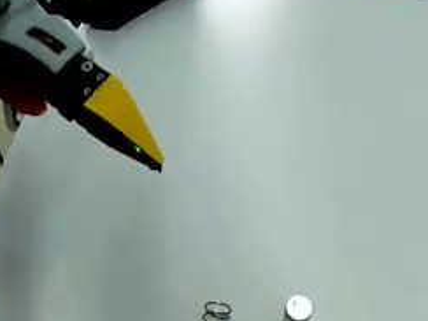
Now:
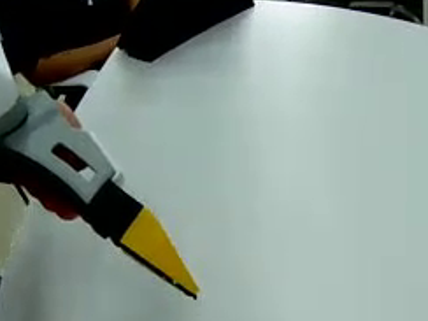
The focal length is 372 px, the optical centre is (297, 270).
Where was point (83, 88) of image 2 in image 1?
hidden
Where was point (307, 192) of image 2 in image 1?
[284, 114]
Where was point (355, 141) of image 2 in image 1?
[324, 72]
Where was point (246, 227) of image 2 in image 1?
[226, 147]
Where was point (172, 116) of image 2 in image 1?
[143, 69]
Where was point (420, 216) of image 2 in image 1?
[398, 129]
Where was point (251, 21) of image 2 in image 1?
out of view
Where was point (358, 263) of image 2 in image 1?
[344, 170]
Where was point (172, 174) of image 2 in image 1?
[147, 113]
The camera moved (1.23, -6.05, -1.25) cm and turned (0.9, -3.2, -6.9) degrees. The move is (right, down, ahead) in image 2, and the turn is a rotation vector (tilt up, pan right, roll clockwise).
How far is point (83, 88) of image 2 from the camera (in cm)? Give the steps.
Match in image 1: hidden, so can't triangulate
Depth ≈ 60.1 cm
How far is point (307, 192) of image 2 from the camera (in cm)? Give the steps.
Match in image 1: (284, 114)
Lens distortion: too large to triangulate
Depth ≈ 30.9 cm
